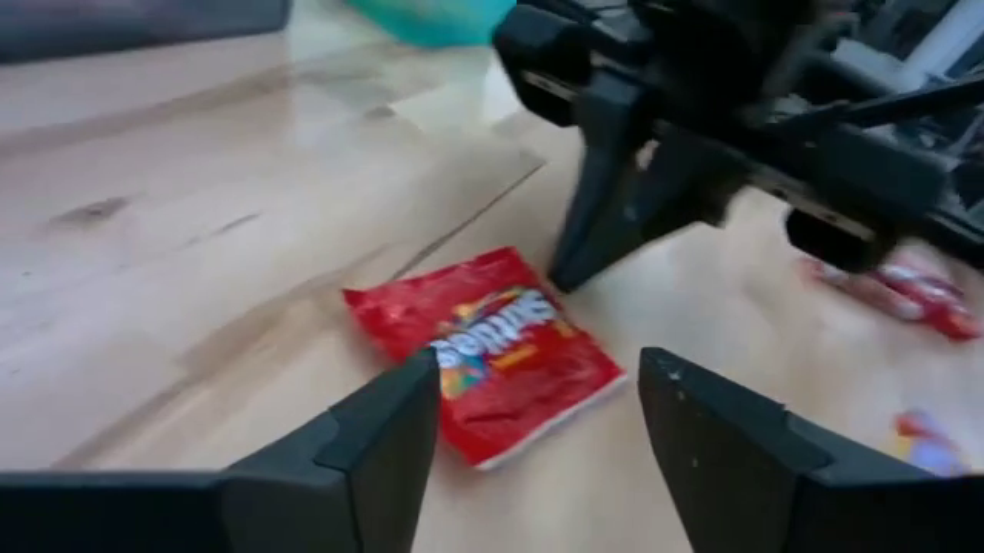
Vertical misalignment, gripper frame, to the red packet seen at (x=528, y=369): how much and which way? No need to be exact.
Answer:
Down 29 mm
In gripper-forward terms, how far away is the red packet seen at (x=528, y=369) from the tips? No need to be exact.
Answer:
About 50 mm
